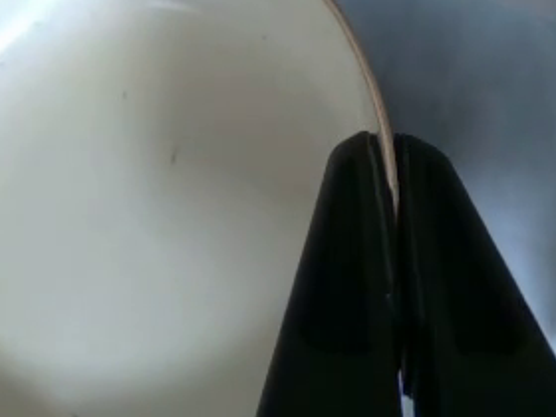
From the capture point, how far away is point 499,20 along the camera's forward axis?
2.332ft

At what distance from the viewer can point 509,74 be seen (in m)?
0.72

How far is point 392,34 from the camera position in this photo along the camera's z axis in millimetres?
749

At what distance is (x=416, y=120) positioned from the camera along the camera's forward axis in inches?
30.20

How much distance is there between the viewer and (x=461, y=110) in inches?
29.59

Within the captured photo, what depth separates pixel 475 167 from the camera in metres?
0.76
